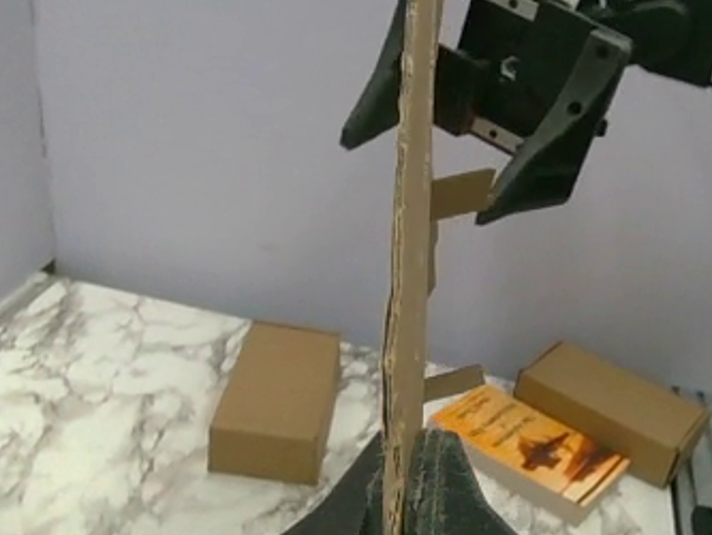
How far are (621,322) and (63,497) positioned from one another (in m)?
0.592

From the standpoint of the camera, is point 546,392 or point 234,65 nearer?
point 546,392

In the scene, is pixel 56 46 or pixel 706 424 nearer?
pixel 706 424

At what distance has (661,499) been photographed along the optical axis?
768 mm

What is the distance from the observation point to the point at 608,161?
848 mm

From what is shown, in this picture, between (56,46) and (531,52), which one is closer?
(531,52)

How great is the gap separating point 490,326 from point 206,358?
0.317m

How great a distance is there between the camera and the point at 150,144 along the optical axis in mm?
968

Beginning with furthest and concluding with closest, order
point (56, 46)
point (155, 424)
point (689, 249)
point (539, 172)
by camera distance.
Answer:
1. point (56, 46)
2. point (689, 249)
3. point (155, 424)
4. point (539, 172)

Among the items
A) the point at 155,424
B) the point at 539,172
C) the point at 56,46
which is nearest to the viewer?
the point at 539,172

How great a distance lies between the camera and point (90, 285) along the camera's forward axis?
1.004 meters

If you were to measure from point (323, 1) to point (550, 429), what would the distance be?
0.477 meters

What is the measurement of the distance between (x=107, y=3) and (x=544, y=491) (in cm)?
65.4

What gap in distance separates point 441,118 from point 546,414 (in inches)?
16.04

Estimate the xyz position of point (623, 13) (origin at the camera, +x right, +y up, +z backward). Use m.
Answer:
(0.162, 0.153, -0.507)

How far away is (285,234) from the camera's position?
38.28 inches

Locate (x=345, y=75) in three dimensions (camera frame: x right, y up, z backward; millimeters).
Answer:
(-8, 193, -880)

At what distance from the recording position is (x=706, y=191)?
0.835 m

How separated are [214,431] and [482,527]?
0.650 meters

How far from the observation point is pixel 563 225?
88.8 cm

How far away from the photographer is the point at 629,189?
0.854 meters

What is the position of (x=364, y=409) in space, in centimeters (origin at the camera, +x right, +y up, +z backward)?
(1.0, -14.5, -85.0)

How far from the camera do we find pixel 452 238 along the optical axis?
92.5 centimetres
